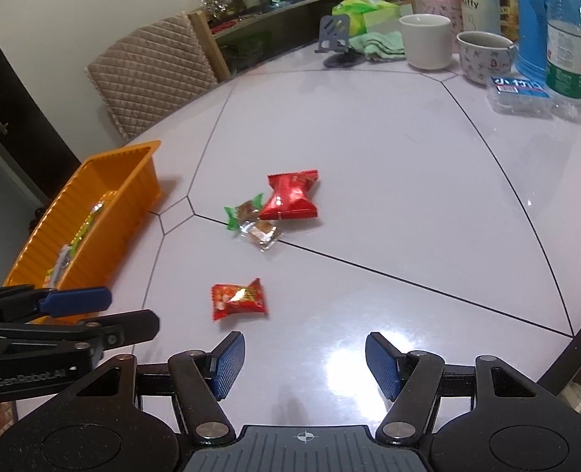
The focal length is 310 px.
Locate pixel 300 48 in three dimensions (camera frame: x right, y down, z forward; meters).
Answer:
(0.019, -0.444, 0.658)

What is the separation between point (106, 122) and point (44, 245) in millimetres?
1101

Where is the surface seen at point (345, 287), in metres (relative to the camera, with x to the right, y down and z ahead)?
(0.043, 0.040, 0.246)

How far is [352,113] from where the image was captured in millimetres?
401

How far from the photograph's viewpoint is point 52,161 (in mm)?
2331

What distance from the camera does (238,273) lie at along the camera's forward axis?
0.946ft

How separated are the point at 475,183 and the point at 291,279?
0.650 feet

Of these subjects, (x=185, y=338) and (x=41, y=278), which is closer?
(x=185, y=338)

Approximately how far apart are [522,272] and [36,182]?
350.4 cm

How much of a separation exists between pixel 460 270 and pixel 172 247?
29.1cm

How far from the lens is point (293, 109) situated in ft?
1.493

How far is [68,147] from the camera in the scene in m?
1.199

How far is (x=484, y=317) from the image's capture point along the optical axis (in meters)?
0.193

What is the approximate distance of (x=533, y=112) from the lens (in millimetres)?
300

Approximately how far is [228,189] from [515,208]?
311 mm

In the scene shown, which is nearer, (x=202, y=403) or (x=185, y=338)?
(x=202, y=403)

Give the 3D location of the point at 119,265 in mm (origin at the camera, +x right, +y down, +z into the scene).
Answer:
(-214, 33, 358)

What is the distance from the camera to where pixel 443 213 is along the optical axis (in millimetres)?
260

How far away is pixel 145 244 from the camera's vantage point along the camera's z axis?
1.189ft

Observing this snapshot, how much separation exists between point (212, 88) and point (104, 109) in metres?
0.902

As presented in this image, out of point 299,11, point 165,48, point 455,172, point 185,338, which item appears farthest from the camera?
point 299,11

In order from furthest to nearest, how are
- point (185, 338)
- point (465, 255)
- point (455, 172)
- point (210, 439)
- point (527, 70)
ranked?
point (527, 70) > point (455, 172) > point (185, 338) > point (465, 255) > point (210, 439)

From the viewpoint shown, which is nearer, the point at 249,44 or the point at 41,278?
the point at 41,278
